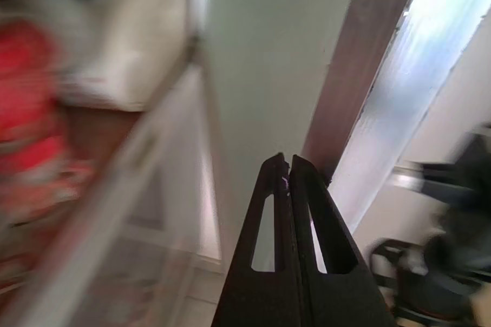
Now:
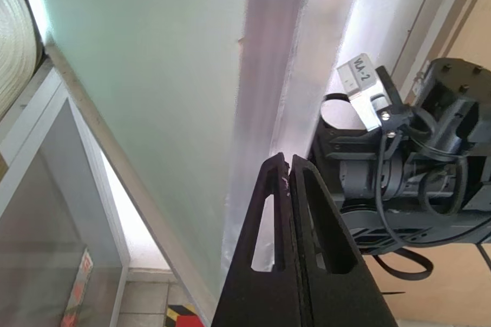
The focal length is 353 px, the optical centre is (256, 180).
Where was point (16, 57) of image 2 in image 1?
[172, 46]
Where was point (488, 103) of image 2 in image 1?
out of view
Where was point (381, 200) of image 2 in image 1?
out of view
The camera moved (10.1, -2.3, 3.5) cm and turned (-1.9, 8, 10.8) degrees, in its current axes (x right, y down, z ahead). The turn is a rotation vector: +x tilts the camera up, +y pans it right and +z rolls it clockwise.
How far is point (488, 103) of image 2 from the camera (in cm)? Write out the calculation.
In image 1: out of view, so can't triangulate
Depth ≈ 24.0 cm
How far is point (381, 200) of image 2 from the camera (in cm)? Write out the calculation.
In image 1: out of view, so can't triangulate
Depth ≈ 29.8 cm
